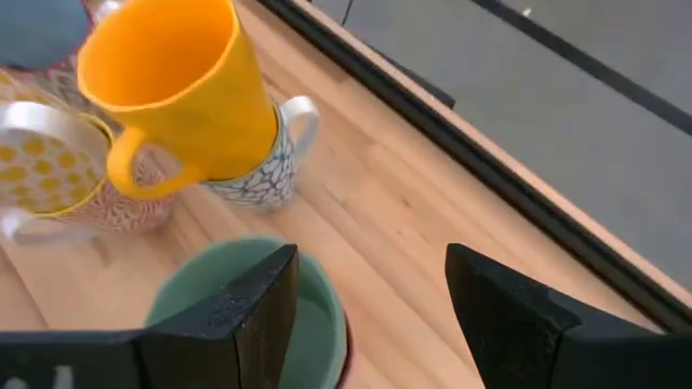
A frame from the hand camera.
A graduated filter darkens the photo progressively toward its top edge. Which of the handle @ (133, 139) or the mug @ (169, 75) gets darkened more?
Answer:
the mug
Taking leftward in the camera view as positive, is the sideways position of the handle minus that of the gripper positive or negative?
Answer:
positive
In photo terms, if a rope tied to the mug is pulled rightwards, does the mug move toward the centre or away from the centre?
Answer:
toward the centre
